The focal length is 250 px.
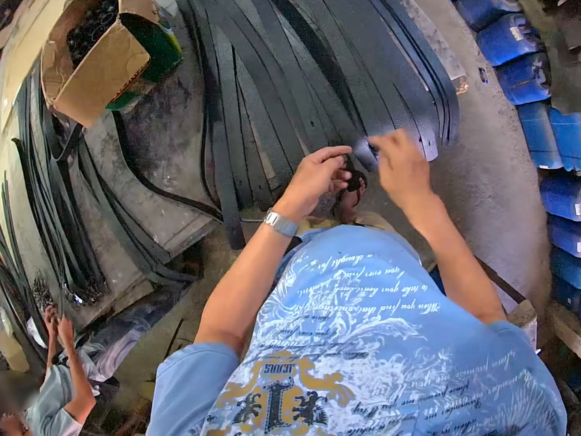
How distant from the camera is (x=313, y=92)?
460 millimetres

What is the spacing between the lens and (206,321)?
0.33 m

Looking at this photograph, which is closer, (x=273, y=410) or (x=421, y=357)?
(x=273, y=410)

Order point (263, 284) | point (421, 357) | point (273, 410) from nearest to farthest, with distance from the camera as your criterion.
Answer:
point (273, 410) < point (421, 357) < point (263, 284)

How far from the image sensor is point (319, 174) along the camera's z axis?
0.38 metres

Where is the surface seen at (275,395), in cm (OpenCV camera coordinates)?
(-1.5, 13.9, 16.3)

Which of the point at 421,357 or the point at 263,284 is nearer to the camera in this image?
the point at 421,357

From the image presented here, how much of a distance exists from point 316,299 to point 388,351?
103 mm

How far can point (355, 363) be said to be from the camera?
0.19 m

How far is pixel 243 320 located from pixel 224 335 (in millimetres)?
36

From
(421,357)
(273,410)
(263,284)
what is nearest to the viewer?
(273,410)

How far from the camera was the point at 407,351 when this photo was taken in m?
0.20

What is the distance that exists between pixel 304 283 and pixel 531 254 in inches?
87.92

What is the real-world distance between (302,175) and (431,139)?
0.31 metres

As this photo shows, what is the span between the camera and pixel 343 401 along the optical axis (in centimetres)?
15.4

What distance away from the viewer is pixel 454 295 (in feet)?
1.06

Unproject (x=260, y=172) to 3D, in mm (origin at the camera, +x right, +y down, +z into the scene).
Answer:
(-63, -94, 513)

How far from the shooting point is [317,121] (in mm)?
473

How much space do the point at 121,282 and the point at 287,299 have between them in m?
0.62

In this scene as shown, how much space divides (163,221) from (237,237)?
0.20 metres

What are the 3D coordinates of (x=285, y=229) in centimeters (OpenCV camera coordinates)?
(-0.8, 1.7, 37.4)

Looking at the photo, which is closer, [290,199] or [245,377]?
[245,377]

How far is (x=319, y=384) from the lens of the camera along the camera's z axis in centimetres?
17.0
